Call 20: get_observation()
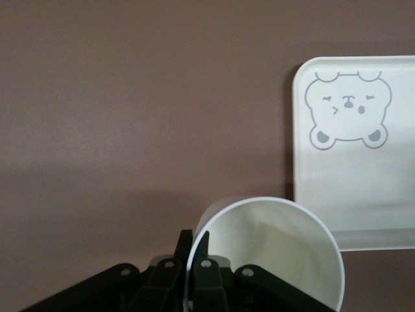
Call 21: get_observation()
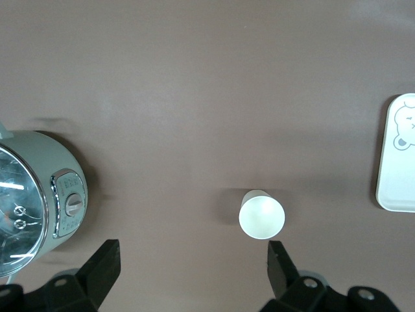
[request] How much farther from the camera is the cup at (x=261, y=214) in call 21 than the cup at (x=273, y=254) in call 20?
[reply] 23.1 cm.
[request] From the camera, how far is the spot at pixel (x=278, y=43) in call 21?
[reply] Approximately 46.4 cm.
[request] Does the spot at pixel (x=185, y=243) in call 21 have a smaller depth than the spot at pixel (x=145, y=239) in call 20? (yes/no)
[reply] No.
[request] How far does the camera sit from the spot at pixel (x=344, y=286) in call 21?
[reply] Approximately 51.9 cm.
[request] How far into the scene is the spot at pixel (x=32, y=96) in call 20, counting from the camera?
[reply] Approximately 28.6 cm.
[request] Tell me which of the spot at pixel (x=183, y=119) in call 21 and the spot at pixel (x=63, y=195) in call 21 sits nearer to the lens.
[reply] The spot at pixel (x=63, y=195) in call 21.
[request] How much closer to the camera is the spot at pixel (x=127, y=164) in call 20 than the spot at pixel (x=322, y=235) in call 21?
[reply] 21.8 cm.
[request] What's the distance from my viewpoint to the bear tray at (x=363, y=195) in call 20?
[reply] Approximately 29.5 cm.
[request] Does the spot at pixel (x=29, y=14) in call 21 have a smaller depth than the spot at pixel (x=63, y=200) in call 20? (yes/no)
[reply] No.
